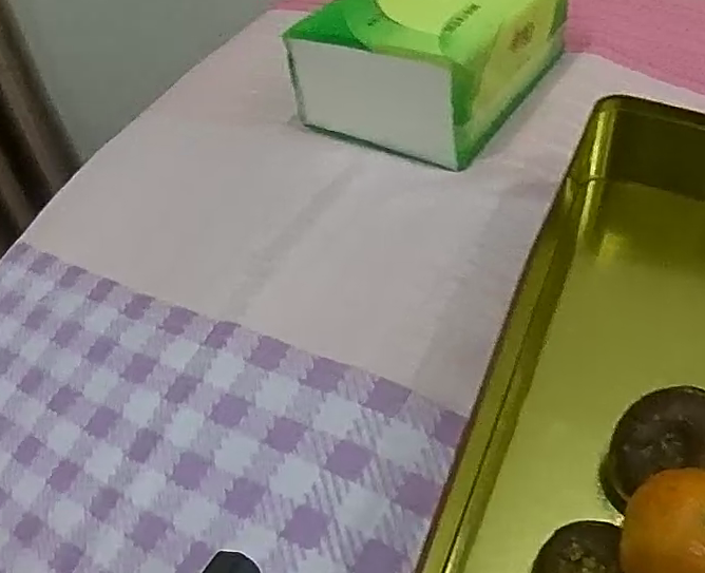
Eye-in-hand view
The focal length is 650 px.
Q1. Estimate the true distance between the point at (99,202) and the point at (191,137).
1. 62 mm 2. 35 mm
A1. 1

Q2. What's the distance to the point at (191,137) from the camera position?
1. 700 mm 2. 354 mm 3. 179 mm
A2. 2

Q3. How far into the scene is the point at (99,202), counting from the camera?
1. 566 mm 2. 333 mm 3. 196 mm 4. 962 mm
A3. 2

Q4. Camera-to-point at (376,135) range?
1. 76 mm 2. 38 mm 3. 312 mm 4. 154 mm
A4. 3

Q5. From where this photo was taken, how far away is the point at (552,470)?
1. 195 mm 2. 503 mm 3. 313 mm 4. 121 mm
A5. 1

